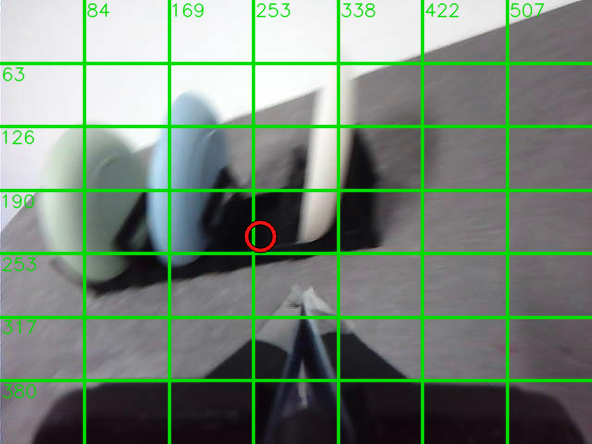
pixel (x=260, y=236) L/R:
left
